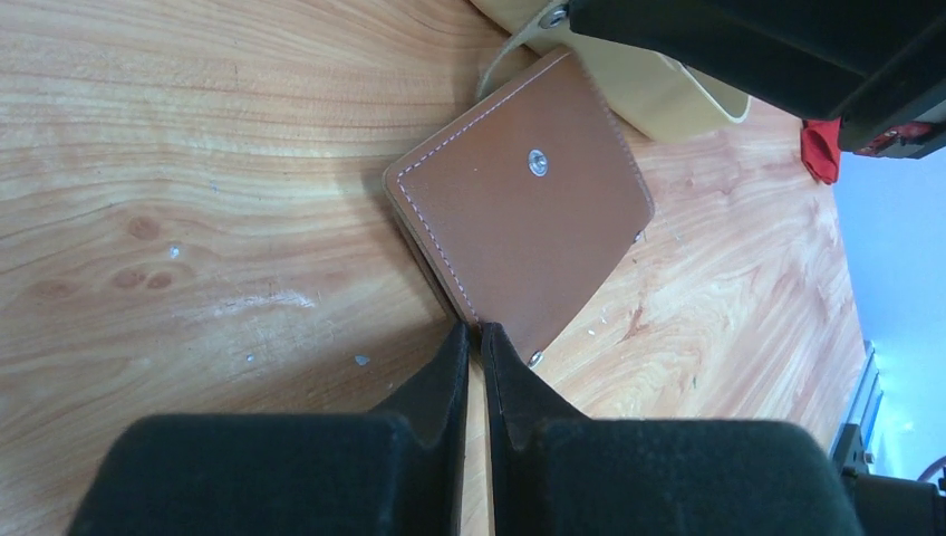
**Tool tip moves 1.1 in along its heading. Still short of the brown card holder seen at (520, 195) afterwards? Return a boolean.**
True

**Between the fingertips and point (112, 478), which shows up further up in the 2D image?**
The fingertips

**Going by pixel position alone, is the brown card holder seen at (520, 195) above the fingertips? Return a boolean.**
True

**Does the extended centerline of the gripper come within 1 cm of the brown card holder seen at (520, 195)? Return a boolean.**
False

